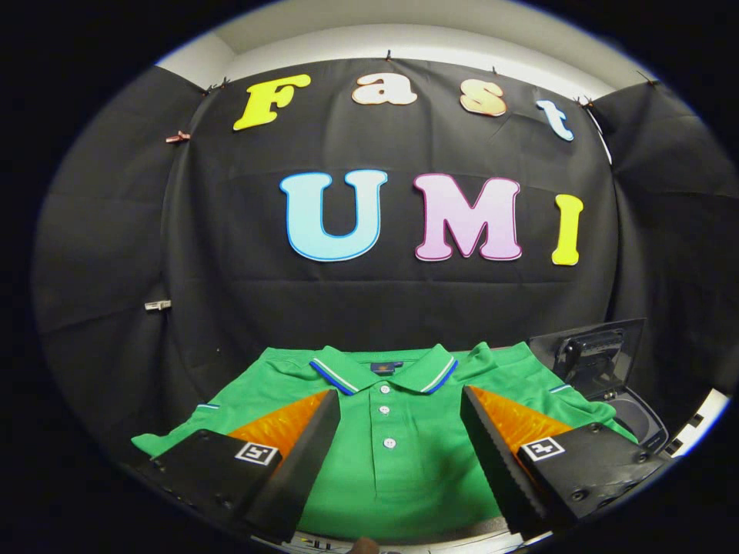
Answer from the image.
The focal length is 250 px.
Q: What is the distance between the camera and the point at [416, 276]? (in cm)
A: 76.9cm
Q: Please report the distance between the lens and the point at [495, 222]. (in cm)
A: 73.8cm
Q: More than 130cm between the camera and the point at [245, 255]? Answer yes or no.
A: no
